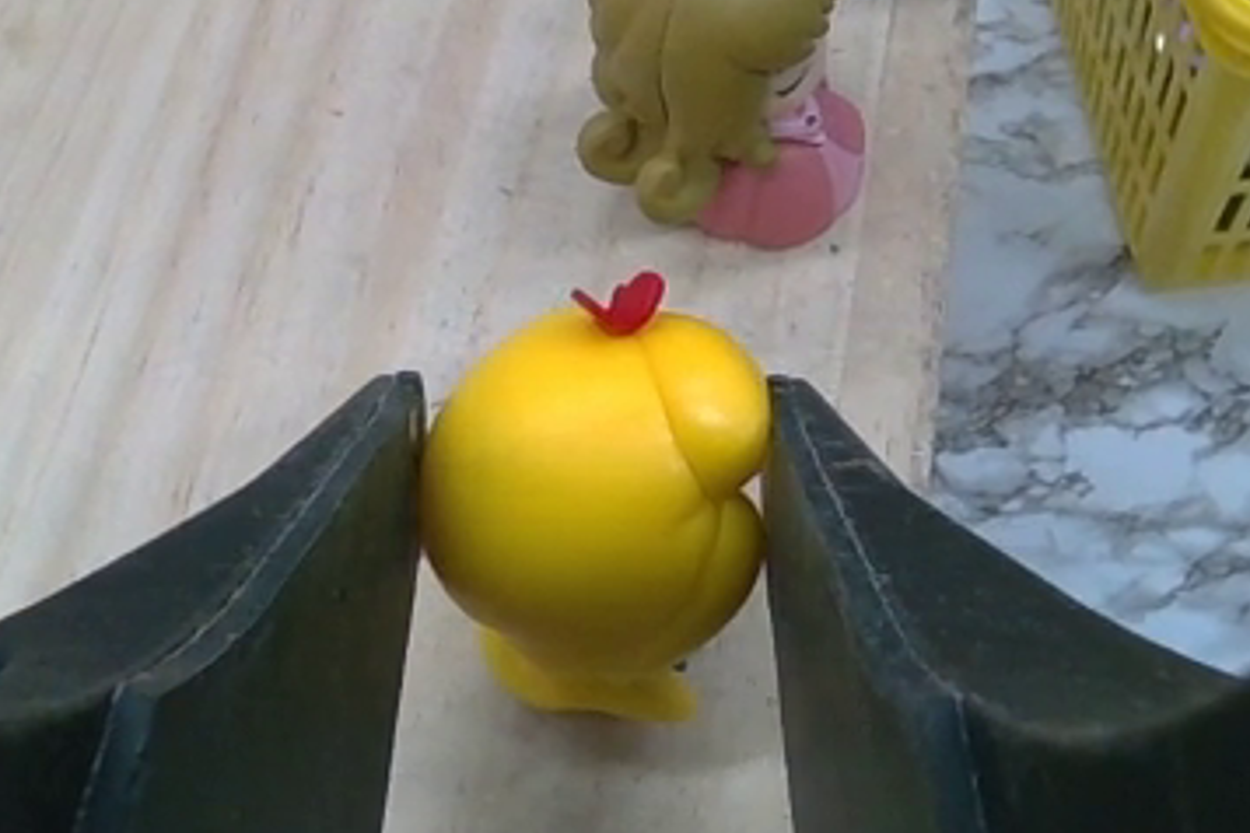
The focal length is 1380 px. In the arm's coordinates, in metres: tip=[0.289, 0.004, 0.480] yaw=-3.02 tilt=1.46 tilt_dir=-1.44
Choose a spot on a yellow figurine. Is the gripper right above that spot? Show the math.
Yellow figurine: pixel (589, 460)
Where the gripper would land: (591, 406)
Gap right in the image: about 0.002 m
Gap up in the image: about -0.012 m
Image right, in the arm's axes = (cos(yaw), sin(yaw)) = (cos(-3.02), sin(-3.02)) = (-0.993, -0.121)
Image up, in the arm's axes = (-sin(yaw), cos(yaw)) = (0.121, -0.993)
Move = gap right * image right + gap up * image up = 0.002 * (-0.993, -0.121) + (-0.012) * (0.121, -0.993) = (-0.003, 0.012) m
Goal = tip + move = (0.289, 0.004) + (-0.003, 0.012) = (0.286, 0.016) m
Length of the move = sqrt((-0.003)^2 + 0.012^2) = 0.012 m
Lined up (within 0.02 m)? 0.012 < 0.02, so yes
